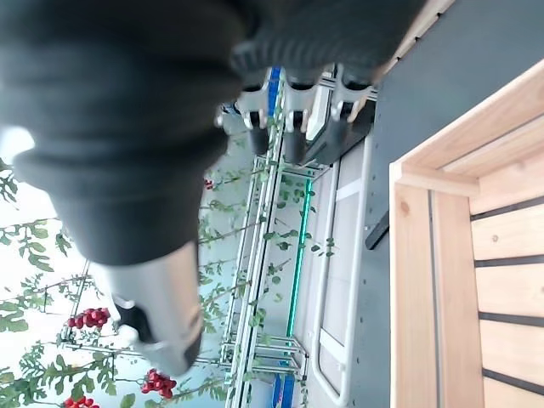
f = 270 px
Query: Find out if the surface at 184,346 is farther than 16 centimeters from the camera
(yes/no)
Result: No
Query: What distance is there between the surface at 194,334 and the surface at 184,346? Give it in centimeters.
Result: 0.4 centimeters
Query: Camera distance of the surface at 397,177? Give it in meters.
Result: 0.304 meters
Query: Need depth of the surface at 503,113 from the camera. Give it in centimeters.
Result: 21.6 centimeters
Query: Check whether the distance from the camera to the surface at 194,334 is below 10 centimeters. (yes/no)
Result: Yes
